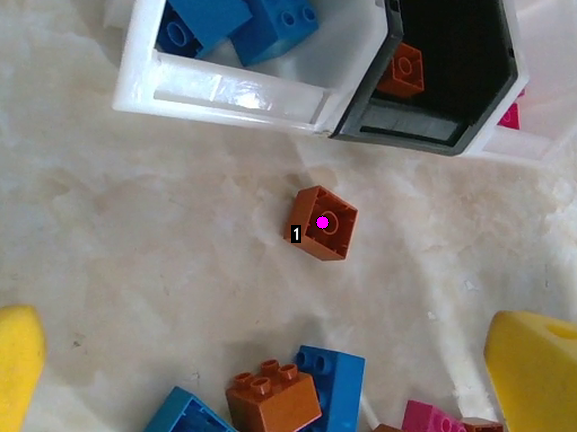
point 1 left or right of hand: Right.
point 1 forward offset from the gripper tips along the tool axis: 14.8 cm.
